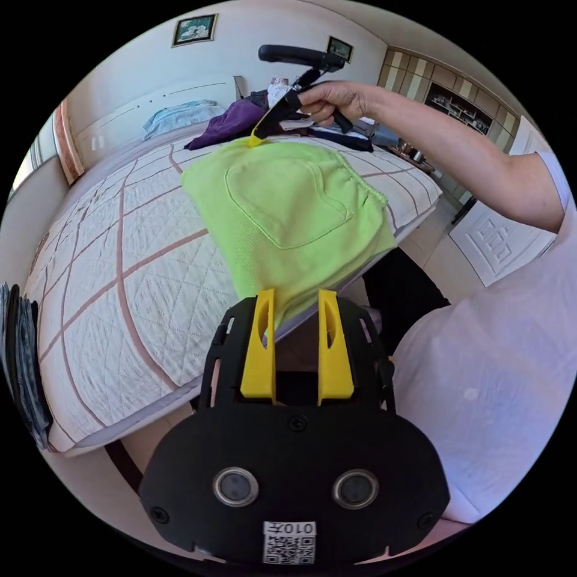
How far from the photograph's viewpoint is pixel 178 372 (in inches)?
7.32

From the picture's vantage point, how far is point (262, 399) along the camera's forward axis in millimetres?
62

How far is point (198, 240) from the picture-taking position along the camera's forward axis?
0.226 metres

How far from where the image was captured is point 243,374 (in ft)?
0.227

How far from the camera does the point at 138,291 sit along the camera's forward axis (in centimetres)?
17.9

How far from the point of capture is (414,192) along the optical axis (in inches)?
18.07

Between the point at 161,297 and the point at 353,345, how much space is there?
23.1cm

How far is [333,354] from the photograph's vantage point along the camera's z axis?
0.077 m

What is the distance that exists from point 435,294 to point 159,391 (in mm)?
640

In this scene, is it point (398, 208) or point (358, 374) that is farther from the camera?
point (398, 208)

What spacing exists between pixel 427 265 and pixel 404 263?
3.750 ft

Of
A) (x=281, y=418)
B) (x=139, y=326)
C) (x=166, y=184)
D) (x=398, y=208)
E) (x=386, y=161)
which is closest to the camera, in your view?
(x=281, y=418)

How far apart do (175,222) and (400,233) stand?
552mm

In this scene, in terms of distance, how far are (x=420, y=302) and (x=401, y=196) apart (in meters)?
0.340

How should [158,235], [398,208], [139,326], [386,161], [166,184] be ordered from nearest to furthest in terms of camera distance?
[139,326] < [158,235] < [166,184] < [398,208] < [386,161]

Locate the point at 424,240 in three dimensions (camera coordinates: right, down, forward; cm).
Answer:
(133.6, -54.2, 132.2)

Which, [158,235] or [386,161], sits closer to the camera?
[158,235]

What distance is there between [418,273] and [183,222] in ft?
1.941

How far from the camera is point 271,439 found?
1.65 inches

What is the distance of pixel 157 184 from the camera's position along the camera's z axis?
308 mm

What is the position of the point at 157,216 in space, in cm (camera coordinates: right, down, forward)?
(-25.8, -15.1, 24.4)

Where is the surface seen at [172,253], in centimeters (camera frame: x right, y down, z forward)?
(-17.5, -6.2, 21.0)

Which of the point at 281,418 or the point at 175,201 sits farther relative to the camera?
the point at 175,201
